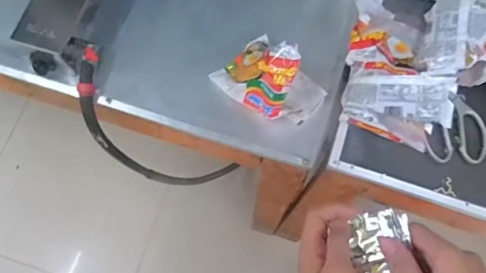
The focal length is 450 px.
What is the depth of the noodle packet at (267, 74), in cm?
66.5
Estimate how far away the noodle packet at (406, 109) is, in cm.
66.4
